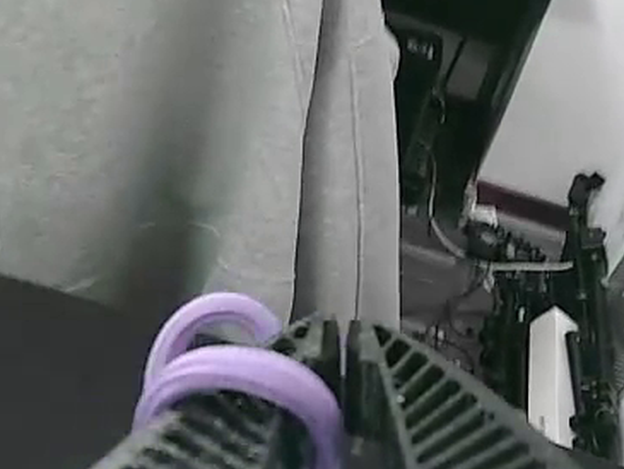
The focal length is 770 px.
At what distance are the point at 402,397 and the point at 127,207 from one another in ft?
1.920

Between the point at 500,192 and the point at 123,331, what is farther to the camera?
the point at 500,192

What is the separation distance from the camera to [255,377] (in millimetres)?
109

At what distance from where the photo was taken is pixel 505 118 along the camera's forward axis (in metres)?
1.746

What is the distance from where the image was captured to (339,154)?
624 millimetres

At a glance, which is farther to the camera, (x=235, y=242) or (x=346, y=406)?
(x=235, y=242)

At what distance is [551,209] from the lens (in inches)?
68.50

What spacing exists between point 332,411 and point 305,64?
481 millimetres

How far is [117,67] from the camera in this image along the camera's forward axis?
0.590 meters

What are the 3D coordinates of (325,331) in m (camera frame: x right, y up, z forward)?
(0.002, -0.016, 0.127)

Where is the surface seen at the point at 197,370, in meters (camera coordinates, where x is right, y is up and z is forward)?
(-0.016, -0.019, 0.110)

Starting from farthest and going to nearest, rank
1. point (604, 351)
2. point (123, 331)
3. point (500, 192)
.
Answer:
1. point (500, 192)
2. point (604, 351)
3. point (123, 331)

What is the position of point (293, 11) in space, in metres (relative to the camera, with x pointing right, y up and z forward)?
(-0.014, 0.160, 0.552)

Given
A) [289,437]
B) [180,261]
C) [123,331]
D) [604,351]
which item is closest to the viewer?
[289,437]

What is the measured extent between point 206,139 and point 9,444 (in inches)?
10.96

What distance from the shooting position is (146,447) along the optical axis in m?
0.103

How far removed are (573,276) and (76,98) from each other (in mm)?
1108

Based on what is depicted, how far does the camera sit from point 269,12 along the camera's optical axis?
0.556 meters

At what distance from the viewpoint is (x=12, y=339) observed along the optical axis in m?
0.499

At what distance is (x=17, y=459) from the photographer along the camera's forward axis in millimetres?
444

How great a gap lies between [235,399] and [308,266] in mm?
562

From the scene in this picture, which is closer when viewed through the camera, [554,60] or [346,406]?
[346,406]

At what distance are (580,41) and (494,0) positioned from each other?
21.1 centimetres
